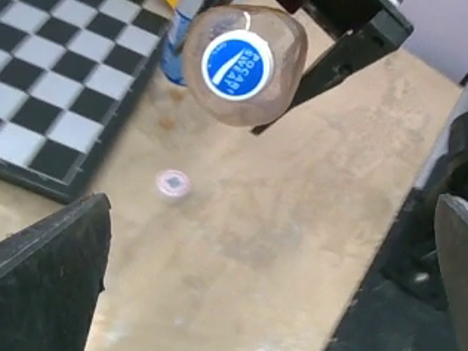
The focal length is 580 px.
Answer farther or closer: relative to the camera, which way must the blue label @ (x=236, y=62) move to reach the black-and-silver chessboard @ (x=58, y=31)?
Options: closer | farther
farther
Does the blue label appear to the left or to the right of the black-and-silver chessboard @ (x=58, y=31) in the frame?
Options: right | left
right
Is the blue label narrower than a width of 1.4 cm?
Options: No | Yes
No
